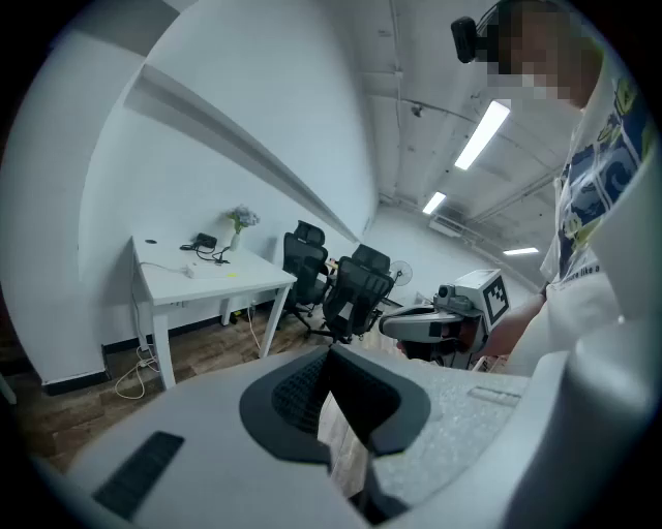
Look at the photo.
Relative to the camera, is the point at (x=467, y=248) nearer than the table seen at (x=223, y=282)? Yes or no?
no
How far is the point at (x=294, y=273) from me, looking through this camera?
approximately 1.71 metres
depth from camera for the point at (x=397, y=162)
approximately 3.14 metres
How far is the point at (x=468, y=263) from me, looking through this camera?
approximately 4.45 metres
